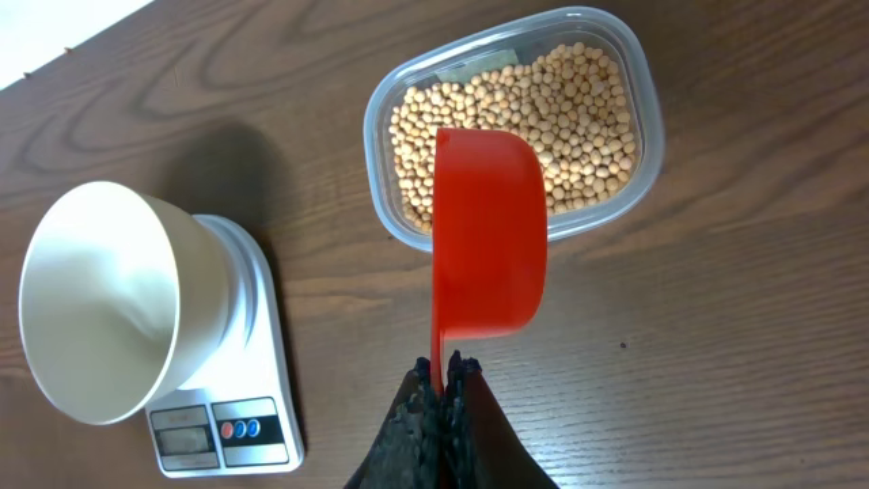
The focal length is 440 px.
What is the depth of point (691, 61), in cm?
27.0
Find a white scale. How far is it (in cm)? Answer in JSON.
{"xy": [222, 423], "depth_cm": 36.3}
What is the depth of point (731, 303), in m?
0.257
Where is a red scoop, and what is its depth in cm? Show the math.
Location: (490, 196)
Edge pixels: (434, 260), (545, 262)
Size in pixels = √((545 − 434)² + (262 − 260)²) = 111 px
True size ≈ 2.6 cm
Depth = focal length × true size ÷ size in pixels = 440 × 2.6 ÷ 111 = 10.3 cm
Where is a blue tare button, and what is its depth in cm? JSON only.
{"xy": [254, 421], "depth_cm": 35.1}
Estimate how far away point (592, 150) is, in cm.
23.9
